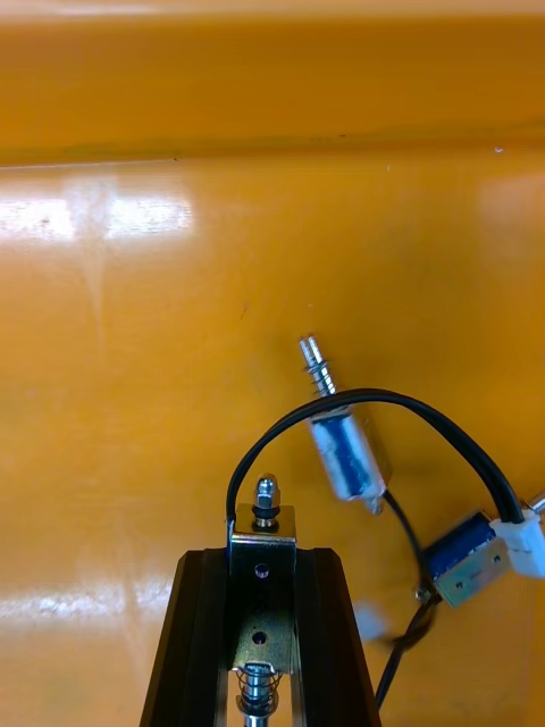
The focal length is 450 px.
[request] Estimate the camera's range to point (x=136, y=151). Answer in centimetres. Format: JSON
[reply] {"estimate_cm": 12.5}
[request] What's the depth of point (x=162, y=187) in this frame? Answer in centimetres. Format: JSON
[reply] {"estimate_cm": 13.2}
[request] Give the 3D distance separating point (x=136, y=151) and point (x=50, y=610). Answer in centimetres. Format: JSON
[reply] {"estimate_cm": 15.8}
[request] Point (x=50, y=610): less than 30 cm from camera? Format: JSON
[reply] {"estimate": true}
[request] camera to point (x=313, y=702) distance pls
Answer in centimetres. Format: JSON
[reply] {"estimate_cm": 6.5}
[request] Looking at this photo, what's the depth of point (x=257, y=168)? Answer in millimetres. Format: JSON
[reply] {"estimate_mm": 132}
